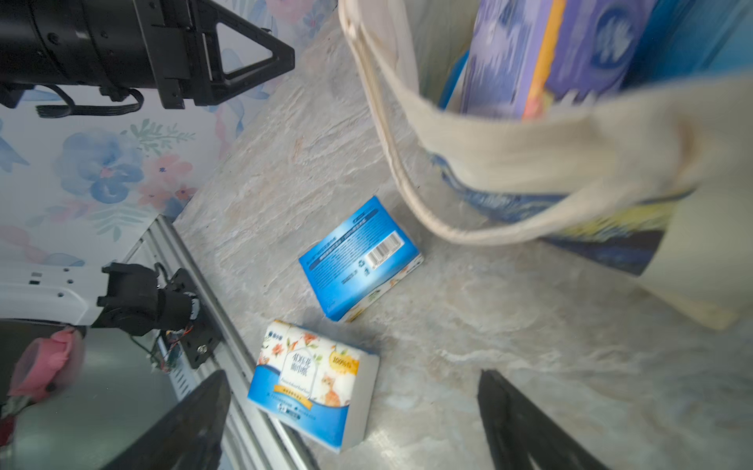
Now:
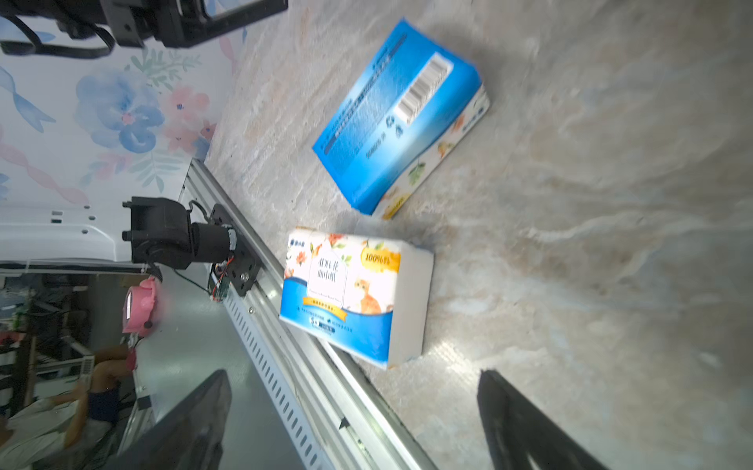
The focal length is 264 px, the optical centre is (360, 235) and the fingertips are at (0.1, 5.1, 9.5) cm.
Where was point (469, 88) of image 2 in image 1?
[412, 255]
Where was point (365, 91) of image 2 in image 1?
[346, 235]
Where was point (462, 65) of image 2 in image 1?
[409, 244]
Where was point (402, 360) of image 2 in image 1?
[350, 446]
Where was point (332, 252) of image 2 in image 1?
[306, 350]
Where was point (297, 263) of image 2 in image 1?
[273, 353]
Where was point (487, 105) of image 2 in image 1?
[422, 260]
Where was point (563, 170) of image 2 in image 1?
[463, 314]
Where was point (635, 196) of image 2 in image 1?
[497, 340]
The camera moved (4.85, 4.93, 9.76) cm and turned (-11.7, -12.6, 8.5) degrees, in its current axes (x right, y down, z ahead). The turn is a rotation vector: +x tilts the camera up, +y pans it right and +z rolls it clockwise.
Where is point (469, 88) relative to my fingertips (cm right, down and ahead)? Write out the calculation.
In image 1: (412, 255)
Lens distortion: small, but non-square pixels can throw off triangulation
Depth by eye ≈ 20.3 cm
Right of the camera ≈ 8.5 cm
Down from the camera ≈ -10.6 cm
Offset = (right, down, depth) - fingertips = (8.5, -10.6, 20.3) - (0.1, 5.1, 9.5) = (8.4, -15.7, 10.8) cm
Would the fingertips close on that exact spot? no
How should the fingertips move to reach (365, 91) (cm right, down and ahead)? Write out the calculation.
In image 1: (346, 235)
Lens distortion: small, but non-square pixels can throw off triangulation
Depth by eye ≈ 24.5 cm
Right of the camera ≈ 0.5 cm
Down from the camera ≈ -12.5 cm
Offset = (right, down, depth) - fingertips = (0.5, -12.5, 24.5) - (0.1, 5.1, 9.5) = (0.4, -17.6, 15.0) cm
Would the fingertips close on that exact spot? no
